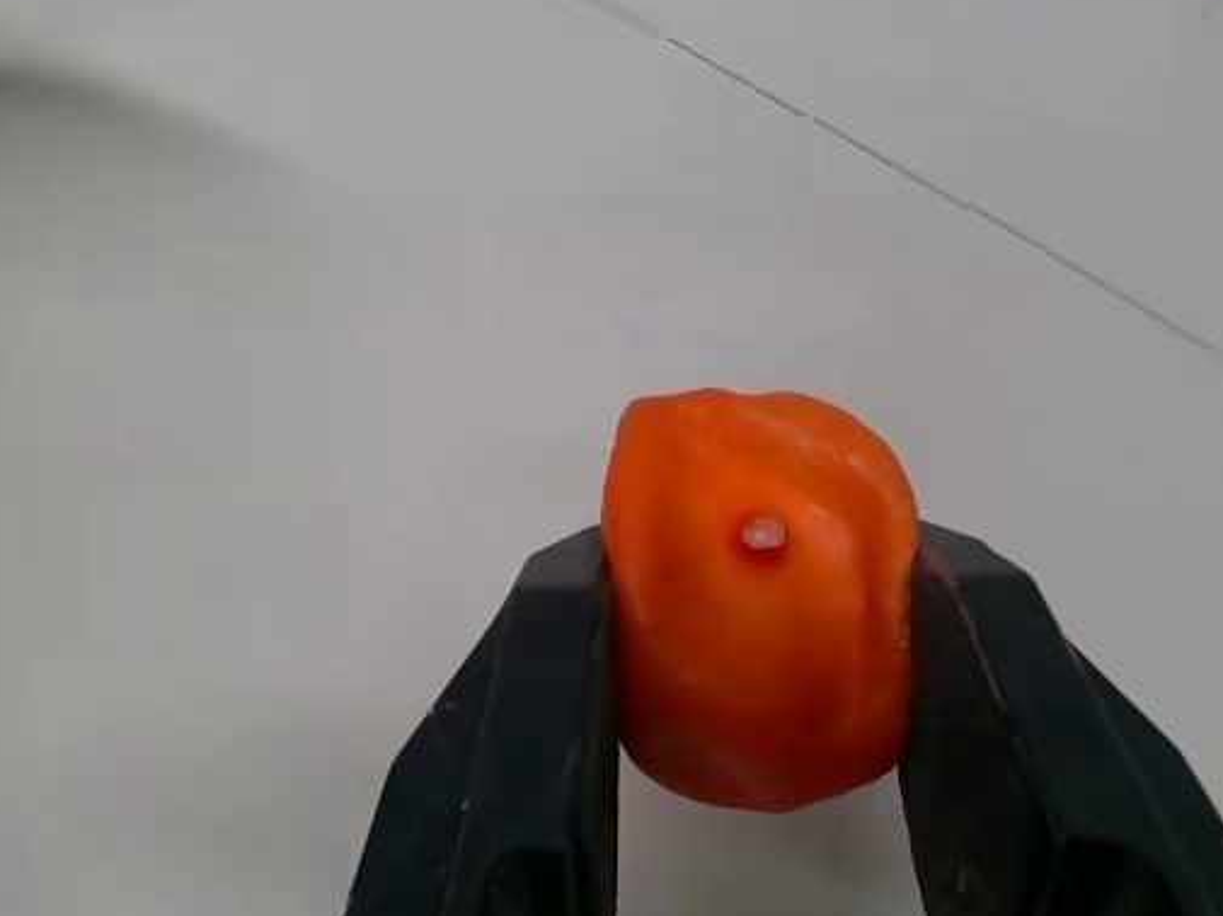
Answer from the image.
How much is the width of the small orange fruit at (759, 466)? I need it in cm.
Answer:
Approximately 2.4 centimeters.
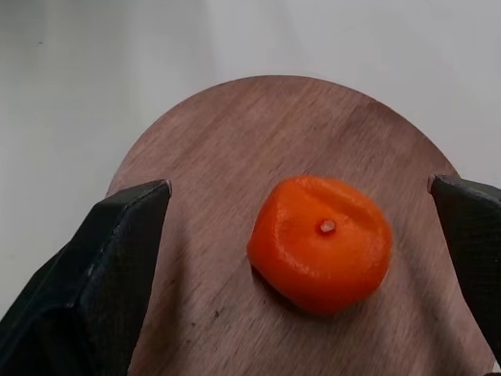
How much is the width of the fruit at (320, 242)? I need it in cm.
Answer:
Approximately 3.8 centimeters.
